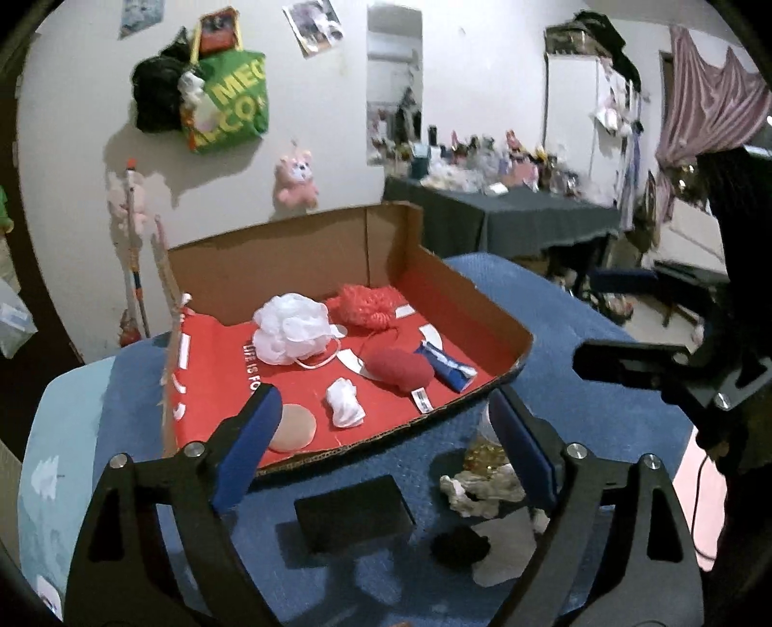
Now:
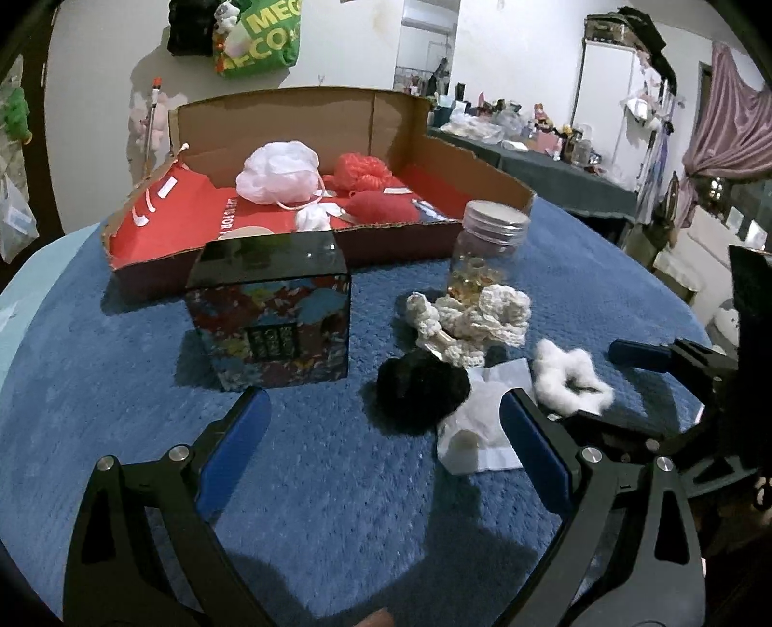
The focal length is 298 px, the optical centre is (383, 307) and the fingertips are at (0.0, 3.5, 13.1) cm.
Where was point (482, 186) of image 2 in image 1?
[485, 317]
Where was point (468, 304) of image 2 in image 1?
[485, 476]
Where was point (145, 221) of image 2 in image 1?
[183, 408]
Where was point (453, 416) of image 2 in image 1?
[480, 557]
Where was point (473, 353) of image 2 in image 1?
[490, 508]
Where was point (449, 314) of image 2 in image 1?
[471, 486]
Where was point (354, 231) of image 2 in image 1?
[391, 433]
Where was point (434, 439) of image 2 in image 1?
[469, 572]
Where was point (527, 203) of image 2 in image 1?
[529, 345]
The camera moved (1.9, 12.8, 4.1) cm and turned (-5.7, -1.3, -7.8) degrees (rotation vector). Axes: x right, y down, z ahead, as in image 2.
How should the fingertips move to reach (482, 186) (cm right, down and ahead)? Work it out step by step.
Match in image 1: (485, 317)
Lens distortion: too large to triangulate
Estimated depth ~ 29.8 cm
Right of the camera ~ 11.0 cm
Down from the camera ~ -13.4 cm
Offset = (right, down, depth) - fingertips = (11.0, -13.4, 29.8) - (0.0, 3.5, 13.1) = (11.0, -16.9, 16.7) cm
Would closing now pinch that exact spot? no
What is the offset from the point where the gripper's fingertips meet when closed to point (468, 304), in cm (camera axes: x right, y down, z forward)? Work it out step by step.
Match in image 1: (485, 476)
Lens distortion: too large to triangulate
Estimated depth ~ 17.5 cm
Right of the camera = (x - centre x) * depth / focal length = (468 - 383) * 17.5 / 298 = 5.0 cm
Down from the camera = (y - centre y) * depth / focal length = (304 - 307) * 17.5 / 298 = -0.2 cm
Offset = (right, down, depth) - fingertips = (5.0, -0.2, 17.5) - (0.0, 3.5, 13.1) = (5.0, -3.7, 4.4) cm
Would closing now pinch that exact spot? no
